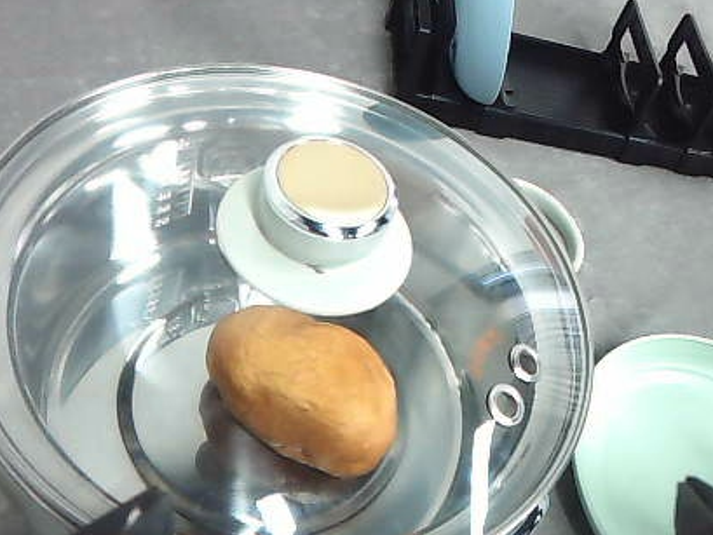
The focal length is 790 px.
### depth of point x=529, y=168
about 61.6cm

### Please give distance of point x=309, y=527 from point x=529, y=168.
about 35.9cm

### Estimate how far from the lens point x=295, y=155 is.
about 27.8cm

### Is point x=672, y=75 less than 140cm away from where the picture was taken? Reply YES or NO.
YES

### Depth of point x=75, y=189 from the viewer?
about 33.9cm

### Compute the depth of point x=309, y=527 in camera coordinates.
about 36.0cm

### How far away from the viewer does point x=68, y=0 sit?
about 60.9cm

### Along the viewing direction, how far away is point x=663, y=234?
about 60.3cm

